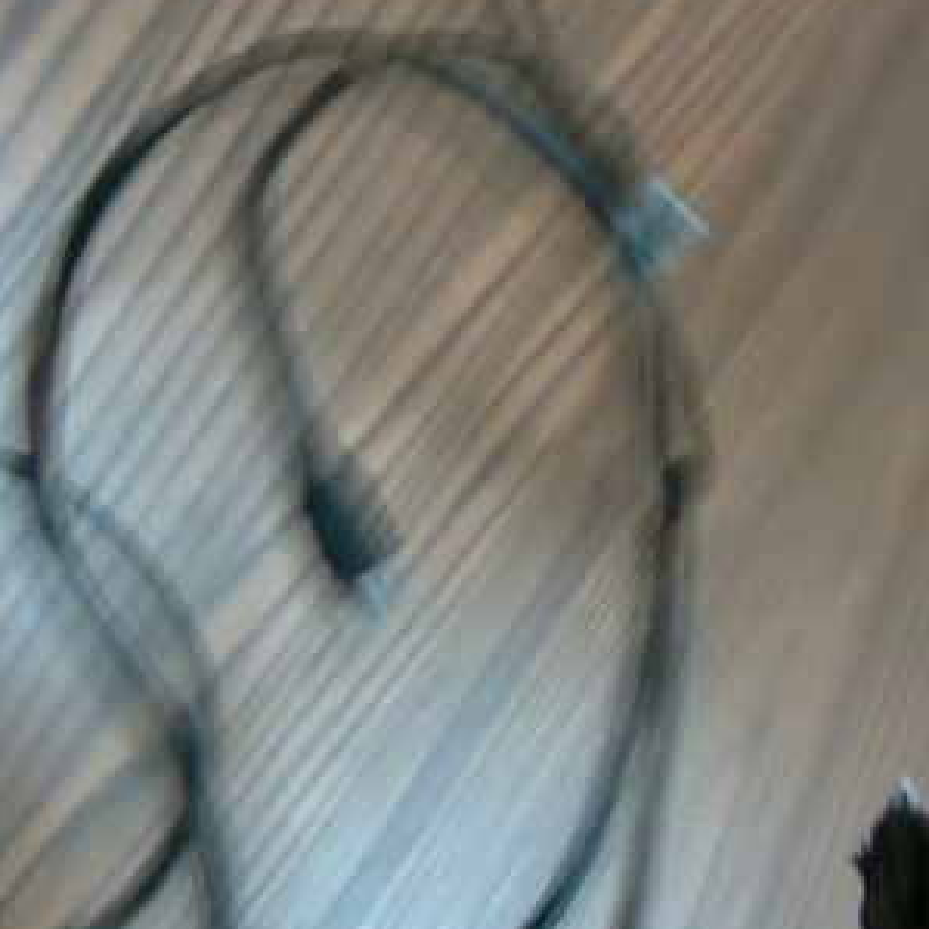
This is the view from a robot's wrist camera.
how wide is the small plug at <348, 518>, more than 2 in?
Nope.
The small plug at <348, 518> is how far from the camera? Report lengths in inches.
I'd say 9.9 in.
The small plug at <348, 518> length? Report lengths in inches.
Around 1.4 in long.
